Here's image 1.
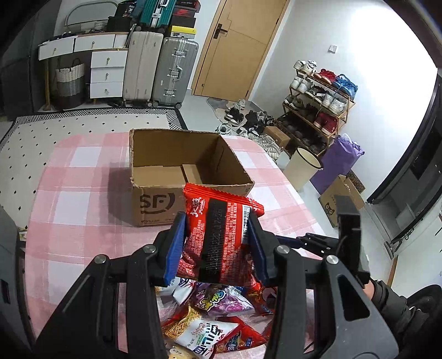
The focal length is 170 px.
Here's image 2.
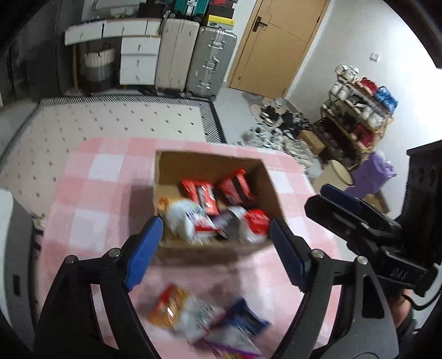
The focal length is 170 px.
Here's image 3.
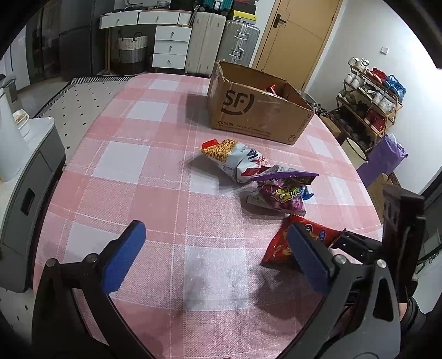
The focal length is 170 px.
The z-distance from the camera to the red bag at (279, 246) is 19 centimeters.
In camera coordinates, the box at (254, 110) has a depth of 30 centimeters.
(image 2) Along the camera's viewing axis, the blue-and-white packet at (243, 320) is 20 centimeters out.
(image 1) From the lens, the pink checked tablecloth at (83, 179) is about 30 centimeters away.
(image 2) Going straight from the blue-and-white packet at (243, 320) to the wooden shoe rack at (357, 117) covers 199 centimeters.
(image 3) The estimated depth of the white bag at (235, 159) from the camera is 23 centimeters.
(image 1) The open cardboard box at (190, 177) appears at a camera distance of 40 centimeters.
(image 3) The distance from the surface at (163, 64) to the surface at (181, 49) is 26 centimeters.
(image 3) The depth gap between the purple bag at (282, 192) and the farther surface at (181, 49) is 118 centimeters.
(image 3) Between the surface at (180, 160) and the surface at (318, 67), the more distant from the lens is the surface at (318, 67).
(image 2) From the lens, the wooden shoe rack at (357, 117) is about 127 centimeters away.
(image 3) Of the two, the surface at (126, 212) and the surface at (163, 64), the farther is the surface at (163, 64).
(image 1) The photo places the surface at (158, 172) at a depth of 38 centimeters.
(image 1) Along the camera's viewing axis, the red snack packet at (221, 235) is 10 centimeters out.
